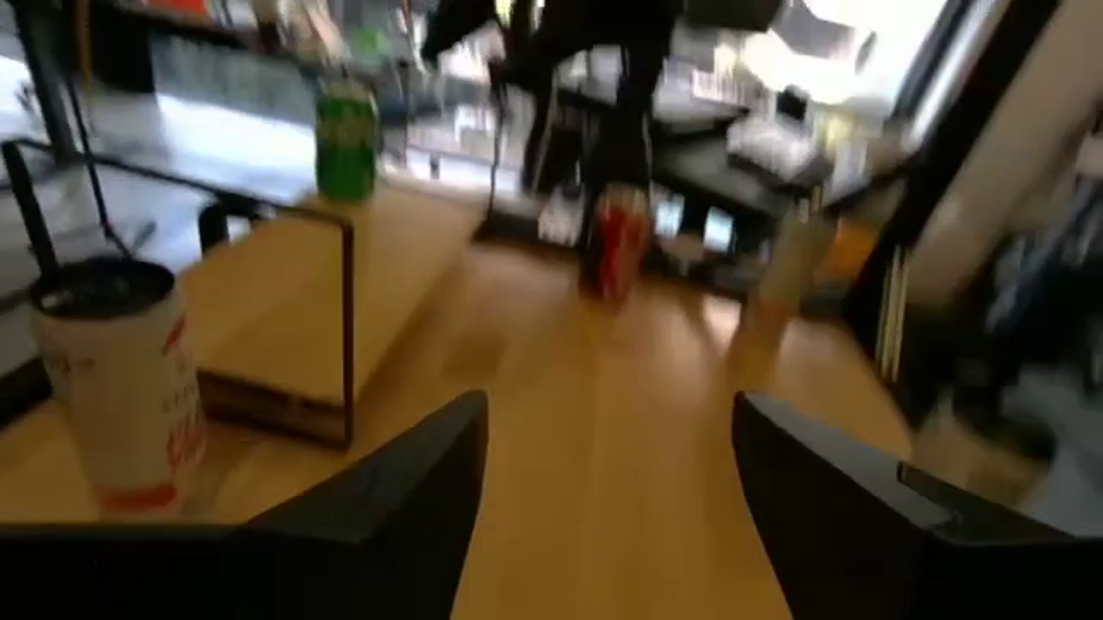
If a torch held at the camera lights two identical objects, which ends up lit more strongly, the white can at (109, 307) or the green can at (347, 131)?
The white can
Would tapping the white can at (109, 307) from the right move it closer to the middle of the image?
No
